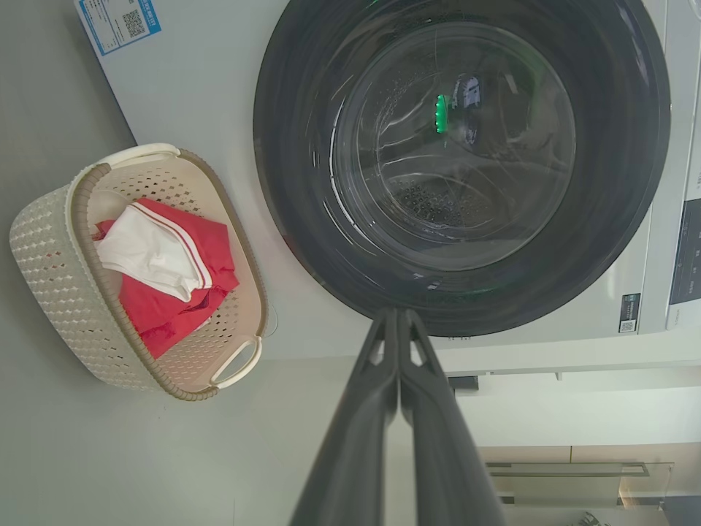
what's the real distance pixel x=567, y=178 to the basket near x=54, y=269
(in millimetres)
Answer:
I get 565 millimetres.
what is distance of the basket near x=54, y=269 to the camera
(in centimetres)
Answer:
Roughly 37 centimetres.
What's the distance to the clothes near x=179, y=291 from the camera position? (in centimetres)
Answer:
The camera is 47 centimetres from the clothes near x=179, y=291.
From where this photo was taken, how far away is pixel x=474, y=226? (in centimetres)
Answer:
About 48 centimetres.
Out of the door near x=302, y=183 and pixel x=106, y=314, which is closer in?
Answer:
Pixel x=106, y=314 is the nearer one.
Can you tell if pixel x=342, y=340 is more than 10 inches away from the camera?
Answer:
Yes.
